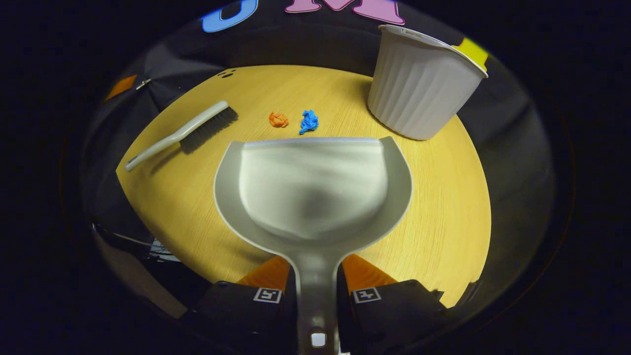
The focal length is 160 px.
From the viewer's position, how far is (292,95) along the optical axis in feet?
1.104

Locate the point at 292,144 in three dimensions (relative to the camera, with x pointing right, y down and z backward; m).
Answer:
(-0.029, -0.052, -0.186)

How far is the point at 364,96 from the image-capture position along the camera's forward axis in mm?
347

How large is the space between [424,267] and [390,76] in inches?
14.16

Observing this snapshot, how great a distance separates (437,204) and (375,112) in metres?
0.244

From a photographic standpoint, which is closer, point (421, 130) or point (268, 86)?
point (421, 130)

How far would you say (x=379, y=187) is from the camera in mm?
173

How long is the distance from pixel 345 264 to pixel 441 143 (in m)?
0.386

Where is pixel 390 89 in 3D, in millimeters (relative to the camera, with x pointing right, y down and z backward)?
(132, -185, -213)

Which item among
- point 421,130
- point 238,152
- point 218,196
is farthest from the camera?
point 421,130

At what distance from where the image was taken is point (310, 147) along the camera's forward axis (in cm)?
18.6

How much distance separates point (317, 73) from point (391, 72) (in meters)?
0.335

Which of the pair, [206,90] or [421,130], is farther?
[206,90]

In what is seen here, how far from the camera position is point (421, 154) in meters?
0.270

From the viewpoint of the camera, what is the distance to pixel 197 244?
0.571 feet

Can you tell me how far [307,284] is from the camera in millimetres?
89

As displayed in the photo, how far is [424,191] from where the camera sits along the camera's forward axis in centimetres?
23.2

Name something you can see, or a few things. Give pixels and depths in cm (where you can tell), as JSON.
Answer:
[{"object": "white ribbed garbage bin", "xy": [421, 91], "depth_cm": 16.7}, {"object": "small broom", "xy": [185, 133]}, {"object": "orange paper ball", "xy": [278, 119], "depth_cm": 27.3}, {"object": "grey dustpan", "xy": [313, 190], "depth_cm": 18.1}, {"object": "wooden desktop", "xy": [443, 222], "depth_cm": 20.3}]
